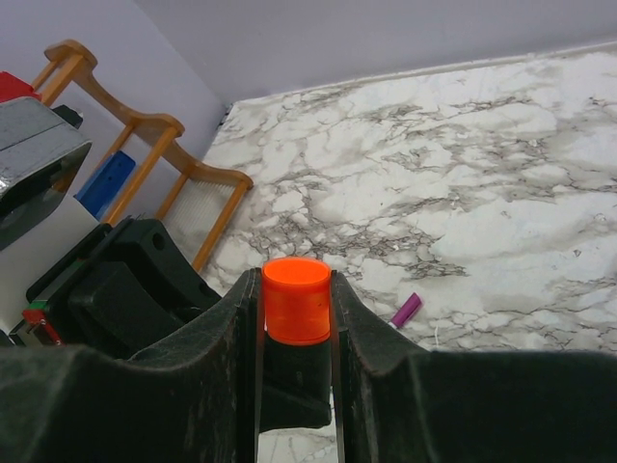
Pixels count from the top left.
Tell me the distance from the viewpoint to the magenta-purple cap @ column 407, row 308. [centimetres] Just the number. 41.3
Answer this for the image: the spot at column 137, row 375 closer to the camera than the spot at column 47, row 337? Write 1 for yes and 0 for no. 1
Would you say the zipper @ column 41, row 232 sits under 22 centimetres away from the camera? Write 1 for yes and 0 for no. not in view
